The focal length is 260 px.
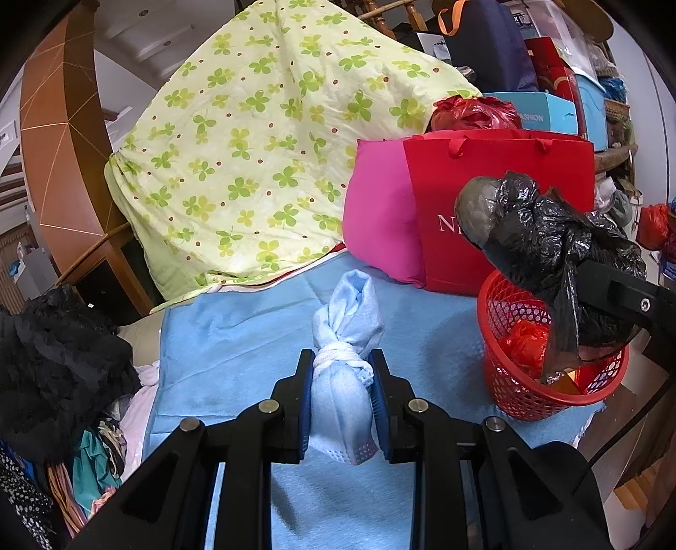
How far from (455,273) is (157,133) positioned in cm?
122.6

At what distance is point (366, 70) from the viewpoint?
56.3 centimetres

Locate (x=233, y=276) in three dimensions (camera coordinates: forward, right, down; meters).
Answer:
(0.921, -0.388, -0.053)

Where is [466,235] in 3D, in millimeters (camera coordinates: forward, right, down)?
(115, 64, -27)

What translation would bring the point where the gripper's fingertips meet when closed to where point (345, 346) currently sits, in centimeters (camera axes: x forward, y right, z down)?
(-2.4, 0.4, -1.1)

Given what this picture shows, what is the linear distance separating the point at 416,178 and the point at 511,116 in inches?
12.60

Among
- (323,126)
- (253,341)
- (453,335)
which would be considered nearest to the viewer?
(453,335)

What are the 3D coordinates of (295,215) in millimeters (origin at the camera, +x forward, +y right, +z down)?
(984, -164, -294)

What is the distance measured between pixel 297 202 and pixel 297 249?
206mm

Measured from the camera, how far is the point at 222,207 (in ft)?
3.102

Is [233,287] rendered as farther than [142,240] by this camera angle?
No

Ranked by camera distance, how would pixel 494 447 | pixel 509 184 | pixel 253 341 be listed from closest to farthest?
pixel 494 447
pixel 509 184
pixel 253 341

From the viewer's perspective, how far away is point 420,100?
520mm

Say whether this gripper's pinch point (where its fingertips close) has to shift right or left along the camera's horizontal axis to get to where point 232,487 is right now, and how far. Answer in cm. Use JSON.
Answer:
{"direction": "left", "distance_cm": 2.5}

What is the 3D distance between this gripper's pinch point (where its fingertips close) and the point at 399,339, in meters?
0.360

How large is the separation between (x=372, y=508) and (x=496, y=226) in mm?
327

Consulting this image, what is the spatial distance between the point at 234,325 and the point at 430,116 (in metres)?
0.774

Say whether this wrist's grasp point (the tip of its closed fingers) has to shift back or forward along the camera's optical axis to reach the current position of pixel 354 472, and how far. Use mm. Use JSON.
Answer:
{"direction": "forward", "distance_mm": 153}

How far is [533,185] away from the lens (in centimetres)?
9.1

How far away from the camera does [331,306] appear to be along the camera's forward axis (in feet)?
0.378

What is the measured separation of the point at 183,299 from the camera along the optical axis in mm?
812

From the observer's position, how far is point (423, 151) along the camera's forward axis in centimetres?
35.6

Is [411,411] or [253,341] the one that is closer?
[411,411]

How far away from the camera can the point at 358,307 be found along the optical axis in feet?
0.360

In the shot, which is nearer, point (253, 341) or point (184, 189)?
point (253, 341)

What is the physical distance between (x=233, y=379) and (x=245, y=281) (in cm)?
41.9

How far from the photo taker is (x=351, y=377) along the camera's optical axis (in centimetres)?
9.4
